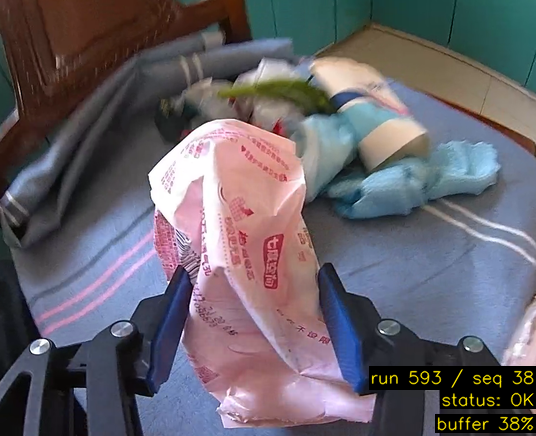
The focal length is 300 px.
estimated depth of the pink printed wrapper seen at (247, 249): 96 mm.
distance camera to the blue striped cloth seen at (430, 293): 158 mm.
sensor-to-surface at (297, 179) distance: 113 mm.
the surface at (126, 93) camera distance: 248 mm.
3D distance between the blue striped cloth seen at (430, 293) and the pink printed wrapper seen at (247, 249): 128 mm.
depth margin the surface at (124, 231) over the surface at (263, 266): 120 mm.
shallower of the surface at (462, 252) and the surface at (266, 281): The surface at (266, 281).
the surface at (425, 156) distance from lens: 186 mm.
